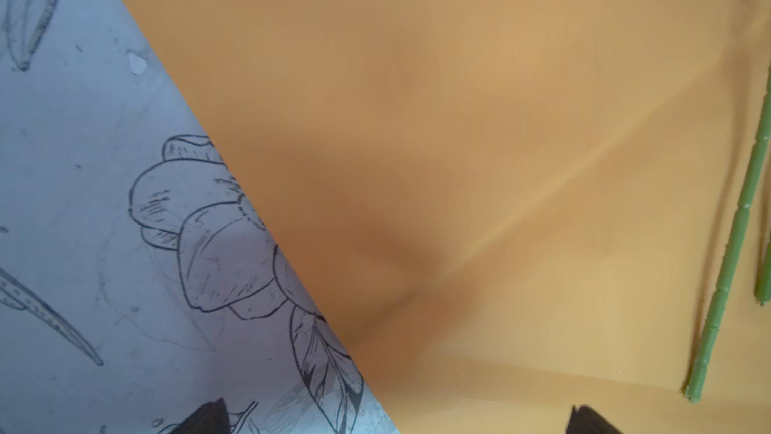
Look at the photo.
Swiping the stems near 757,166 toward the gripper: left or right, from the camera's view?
Left.

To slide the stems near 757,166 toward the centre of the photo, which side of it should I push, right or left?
Right.

